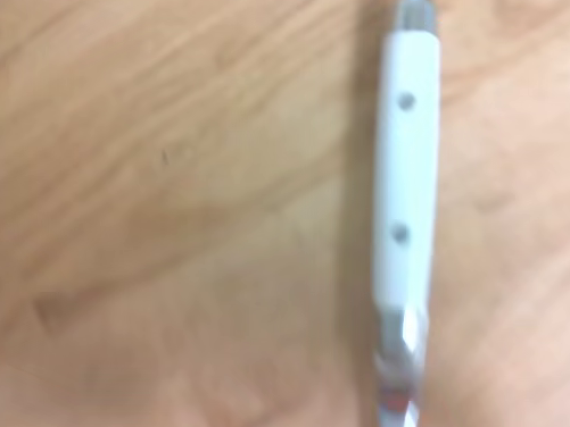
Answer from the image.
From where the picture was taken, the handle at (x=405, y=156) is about 7.1 inches away.
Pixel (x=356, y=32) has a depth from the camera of 7.9 inches.
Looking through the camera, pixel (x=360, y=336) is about 7.5 inches away.
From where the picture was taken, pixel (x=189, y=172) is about 8.0 inches away.
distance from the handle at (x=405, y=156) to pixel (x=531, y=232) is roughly 1.7 inches
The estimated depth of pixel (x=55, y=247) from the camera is 8.0 inches.
